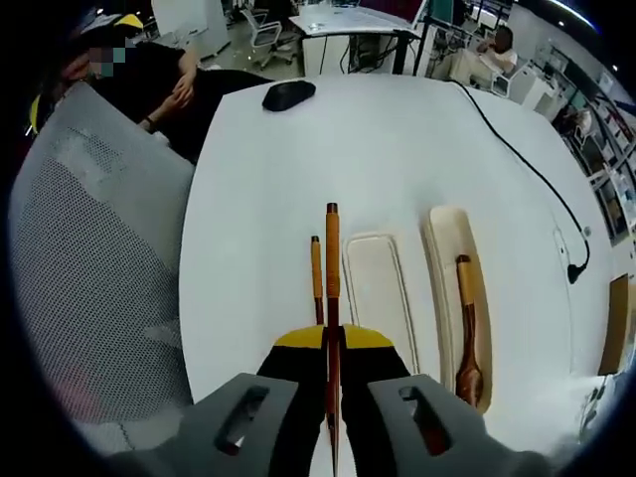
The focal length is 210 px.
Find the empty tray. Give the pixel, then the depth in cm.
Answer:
(378, 288), 19.0 cm

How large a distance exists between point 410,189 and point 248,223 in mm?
192

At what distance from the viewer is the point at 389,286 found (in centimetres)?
19.0

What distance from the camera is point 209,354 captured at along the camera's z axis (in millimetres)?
163

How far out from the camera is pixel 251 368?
0.524 ft

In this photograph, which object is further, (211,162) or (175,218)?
(211,162)

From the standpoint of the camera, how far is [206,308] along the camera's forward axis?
0.18 m

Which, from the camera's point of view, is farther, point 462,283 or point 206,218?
point 206,218

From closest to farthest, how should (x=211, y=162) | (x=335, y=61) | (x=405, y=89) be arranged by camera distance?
(x=211, y=162) → (x=405, y=89) → (x=335, y=61)

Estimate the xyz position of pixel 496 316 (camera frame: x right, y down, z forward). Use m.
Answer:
(0.192, 0.097, 0.169)

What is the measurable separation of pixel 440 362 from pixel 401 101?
0.40 meters

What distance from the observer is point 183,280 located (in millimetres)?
194

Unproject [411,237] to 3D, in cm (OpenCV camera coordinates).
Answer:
(8.8, 0.5, 21.1)

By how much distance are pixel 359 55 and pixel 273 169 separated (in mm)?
2334

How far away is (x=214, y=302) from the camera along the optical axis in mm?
186

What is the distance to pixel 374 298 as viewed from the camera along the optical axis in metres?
0.19

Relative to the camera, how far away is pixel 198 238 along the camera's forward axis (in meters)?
0.22

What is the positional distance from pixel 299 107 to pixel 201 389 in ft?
1.38
